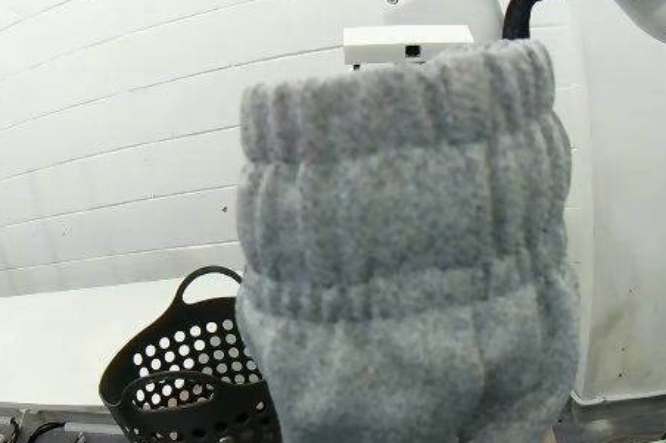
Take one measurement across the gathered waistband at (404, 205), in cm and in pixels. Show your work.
Physical span: about 3.4 cm
Edges: (380, 71), (423, 308)
Span in the image = sqrt((423 - 380)^2 + (308 - 71)^2) = 241 px
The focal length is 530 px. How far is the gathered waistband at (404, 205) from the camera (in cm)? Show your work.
Distance = focal length * physical span / span in the image = 530 * 3.4 / 241 = 7.5 cm
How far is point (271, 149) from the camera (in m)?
0.073
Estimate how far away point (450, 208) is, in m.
0.071
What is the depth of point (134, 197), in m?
1.771
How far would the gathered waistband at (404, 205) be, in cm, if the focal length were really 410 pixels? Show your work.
Distance = focal length * physical span / span in the image = 410 * 3.4 / 241 = 5.8 cm
